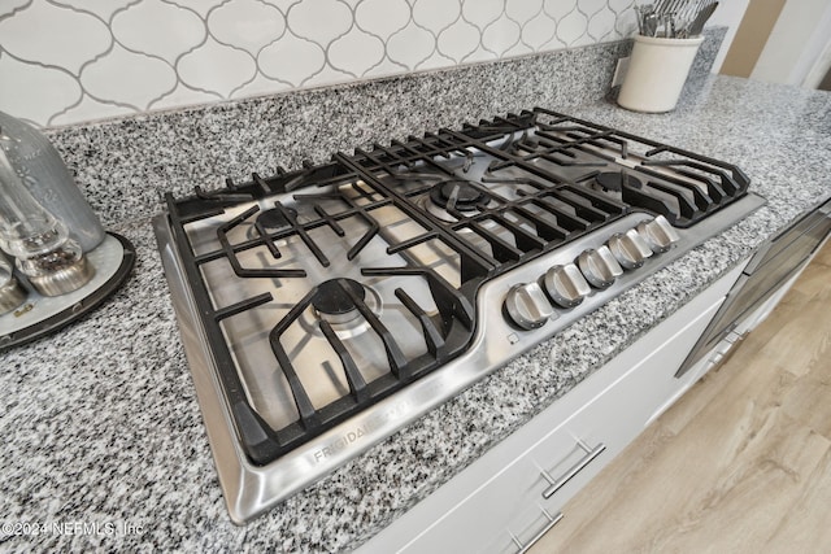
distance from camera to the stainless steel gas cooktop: 56.6 centimetres
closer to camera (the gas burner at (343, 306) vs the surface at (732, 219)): the gas burner at (343, 306)
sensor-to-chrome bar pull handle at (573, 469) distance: 71.1 centimetres
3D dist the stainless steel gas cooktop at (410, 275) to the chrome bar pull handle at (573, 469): 40.1 centimetres
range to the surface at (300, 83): 77.6 centimetres
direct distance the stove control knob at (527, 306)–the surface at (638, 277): 19.7 centimetres
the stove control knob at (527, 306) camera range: 51.9 centimetres
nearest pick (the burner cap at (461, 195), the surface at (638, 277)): the surface at (638, 277)
